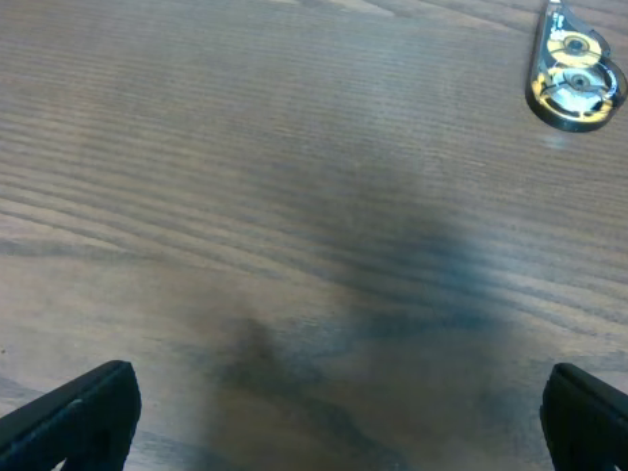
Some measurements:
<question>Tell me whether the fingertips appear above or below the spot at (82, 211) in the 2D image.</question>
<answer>below</answer>
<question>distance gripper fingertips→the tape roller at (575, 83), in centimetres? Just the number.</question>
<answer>21.0</answer>
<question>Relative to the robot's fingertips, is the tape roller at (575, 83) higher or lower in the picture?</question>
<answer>higher</answer>
